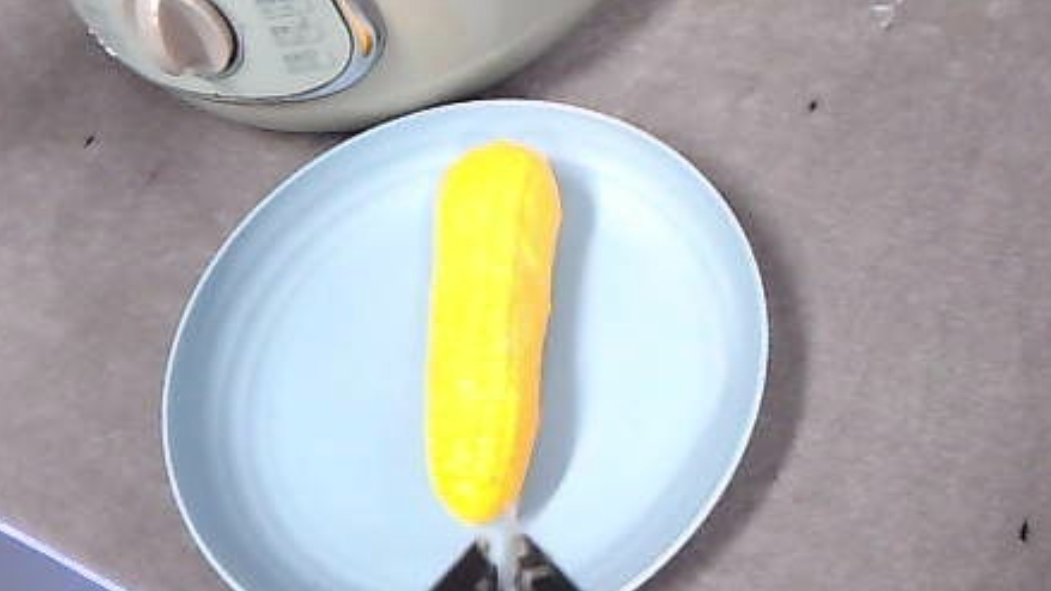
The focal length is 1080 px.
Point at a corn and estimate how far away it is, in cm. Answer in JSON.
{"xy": [499, 199], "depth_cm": 35.5}
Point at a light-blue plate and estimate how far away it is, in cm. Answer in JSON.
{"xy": [290, 403], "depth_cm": 38.0}
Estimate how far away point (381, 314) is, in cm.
38.9
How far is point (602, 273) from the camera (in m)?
0.373
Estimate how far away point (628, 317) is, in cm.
36.3
